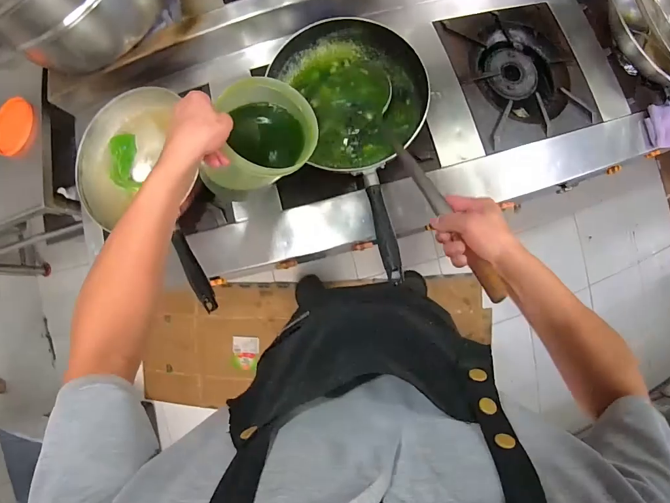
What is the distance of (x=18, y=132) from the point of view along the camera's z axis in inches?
26.89

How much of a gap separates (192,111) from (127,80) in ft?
1.87

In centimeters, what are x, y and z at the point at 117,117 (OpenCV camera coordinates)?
(-43.4, -26.3, 69.7)

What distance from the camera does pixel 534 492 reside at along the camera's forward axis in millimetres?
190

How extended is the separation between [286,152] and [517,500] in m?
0.57

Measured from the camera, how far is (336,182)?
72.5 centimetres

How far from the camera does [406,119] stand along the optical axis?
67.6 centimetres

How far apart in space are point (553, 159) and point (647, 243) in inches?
45.77

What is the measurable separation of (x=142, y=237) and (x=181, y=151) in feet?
0.32

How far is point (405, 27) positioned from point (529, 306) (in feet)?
1.99

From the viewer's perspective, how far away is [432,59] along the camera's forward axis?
0.72 meters

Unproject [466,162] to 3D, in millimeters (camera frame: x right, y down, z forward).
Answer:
(247, -157, 712)

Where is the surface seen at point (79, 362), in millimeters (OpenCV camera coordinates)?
(-229, 111, 311)

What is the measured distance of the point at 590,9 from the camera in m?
0.69

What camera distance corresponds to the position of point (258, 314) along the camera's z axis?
1494 mm

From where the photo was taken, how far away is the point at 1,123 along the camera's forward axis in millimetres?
682

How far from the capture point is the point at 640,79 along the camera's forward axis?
67.1 centimetres
